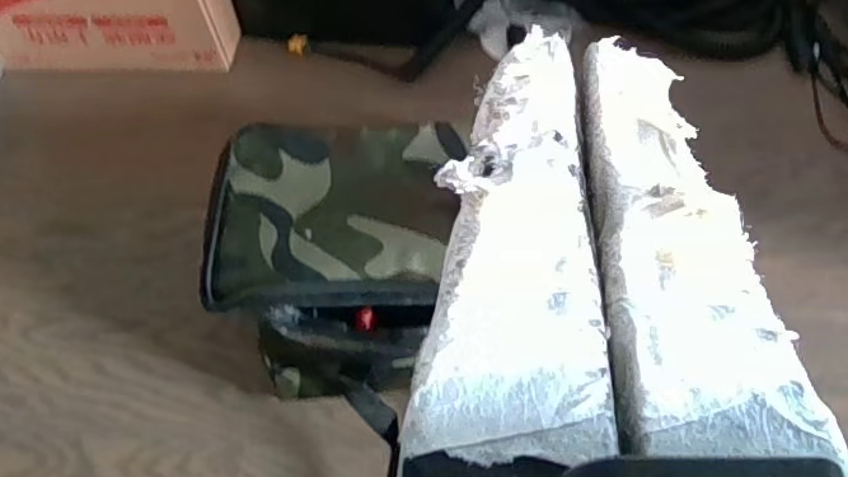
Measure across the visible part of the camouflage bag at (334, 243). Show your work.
Real size: about 23.6 cm
Edges: (334, 129), (334, 393)
Size in the image = 393 - 129 = 264 px
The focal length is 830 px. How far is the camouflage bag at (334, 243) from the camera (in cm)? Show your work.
Depth = focal length * real size / size in the image = 830 * 23.6 / 264 = 74.2 cm
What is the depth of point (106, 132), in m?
1.009
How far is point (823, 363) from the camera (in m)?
0.787
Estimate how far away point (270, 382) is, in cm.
79.6
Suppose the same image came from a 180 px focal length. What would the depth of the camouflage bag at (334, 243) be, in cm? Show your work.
Depth = focal length * real size / size in the image = 180 * 23.6 / 264 = 16.1 cm
